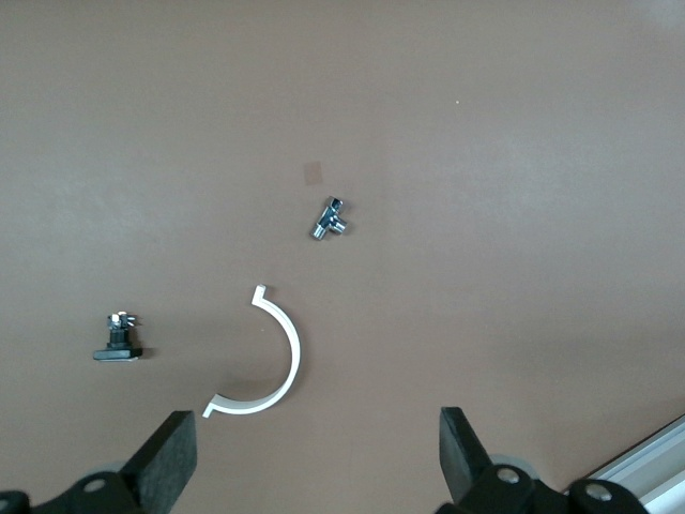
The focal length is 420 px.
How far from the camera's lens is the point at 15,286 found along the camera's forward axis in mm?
573

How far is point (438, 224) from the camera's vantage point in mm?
560

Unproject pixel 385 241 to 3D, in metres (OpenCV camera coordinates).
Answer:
(0.054, -0.027, 0.563)

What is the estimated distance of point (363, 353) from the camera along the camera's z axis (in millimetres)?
571

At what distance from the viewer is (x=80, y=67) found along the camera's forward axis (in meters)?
0.56

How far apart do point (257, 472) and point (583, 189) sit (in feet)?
1.96

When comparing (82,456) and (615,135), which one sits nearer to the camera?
(615,135)

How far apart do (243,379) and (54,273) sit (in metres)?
0.30

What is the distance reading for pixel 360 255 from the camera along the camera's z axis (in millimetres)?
564

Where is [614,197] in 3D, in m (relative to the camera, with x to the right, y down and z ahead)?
(0.362, -0.086, 0.554)

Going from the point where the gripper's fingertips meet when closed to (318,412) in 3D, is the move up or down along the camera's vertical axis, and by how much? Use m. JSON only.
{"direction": "down", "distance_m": 0.148}

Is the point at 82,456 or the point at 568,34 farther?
the point at 82,456

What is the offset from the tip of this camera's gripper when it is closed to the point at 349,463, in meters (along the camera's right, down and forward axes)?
(0.015, 0.221, 0.416)

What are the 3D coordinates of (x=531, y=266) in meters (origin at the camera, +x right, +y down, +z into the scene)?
(0.252, 0.006, 0.561)

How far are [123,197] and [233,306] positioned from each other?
212 millimetres

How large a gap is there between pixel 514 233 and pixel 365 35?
13.03 inches

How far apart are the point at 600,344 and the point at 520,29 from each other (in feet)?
1.44

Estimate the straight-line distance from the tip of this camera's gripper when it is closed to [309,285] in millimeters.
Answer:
406

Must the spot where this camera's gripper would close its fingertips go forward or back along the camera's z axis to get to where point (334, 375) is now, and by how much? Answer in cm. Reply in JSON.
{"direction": "forward", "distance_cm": 40.9}

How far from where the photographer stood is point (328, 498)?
0.58 meters

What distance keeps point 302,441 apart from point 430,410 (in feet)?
0.61

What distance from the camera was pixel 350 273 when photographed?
566 mm

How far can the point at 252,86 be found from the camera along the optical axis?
1.816ft

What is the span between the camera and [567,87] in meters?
0.55
